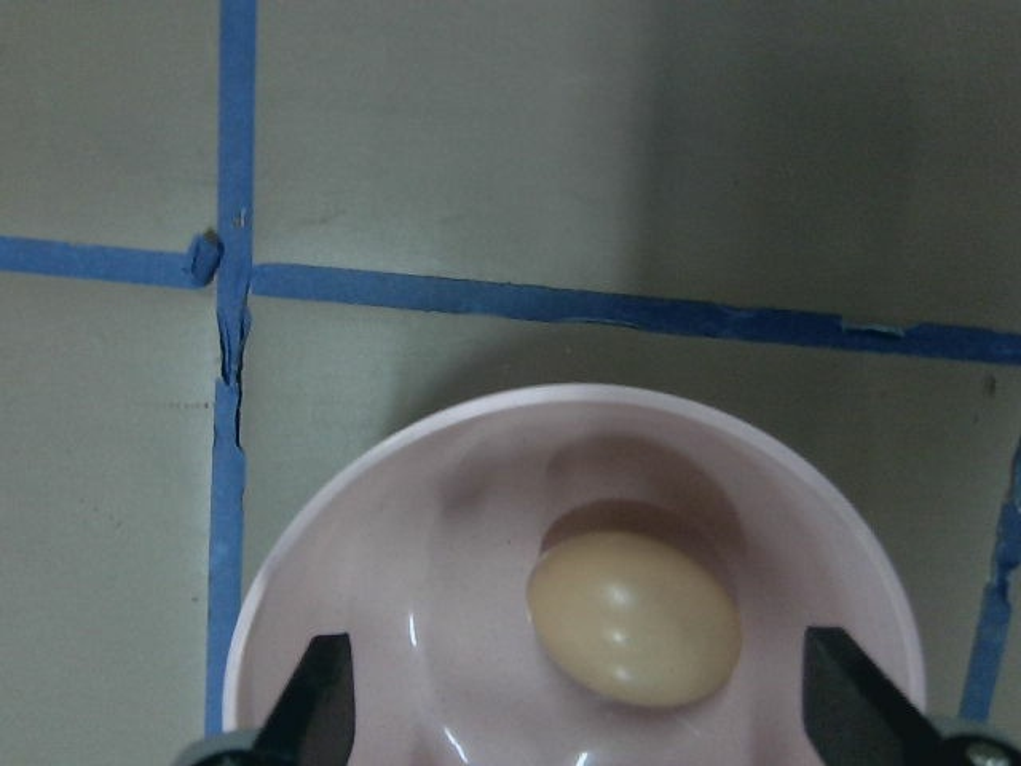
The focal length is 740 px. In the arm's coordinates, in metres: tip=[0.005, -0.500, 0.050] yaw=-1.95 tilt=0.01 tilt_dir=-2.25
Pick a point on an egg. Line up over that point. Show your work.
Egg: at (632, 618)
Going straight down, the gripper lands at: (561, 586)
Gap right in the image: about 0.017 m
Gap up in the image: about -0.006 m
Image right, in the arm's axes = (cos(yaw), sin(yaw)) = (cos(-1.95), sin(-1.95)) = (-0.370, -0.929)
Image up, in the arm's axes = (-sin(yaw), cos(yaw)) = (0.929, -0.370)
Move = gap right * image right + gap up * image up = 0.017 * (-0.370, -0.929) + (-0.006) * (0.929, -0.370) = (-0.012, -0.014) m
Goal = tip + move = (0.005, -0.500) + (-0.012, -0.014) = (-0.007, -0.514) m
Length of the move = sqrt((-0.012)^2 + (-0.014)^2) = 0.018 m
Lined up before moving (within 0.02 m)? 0.018 < 0.02, so yes
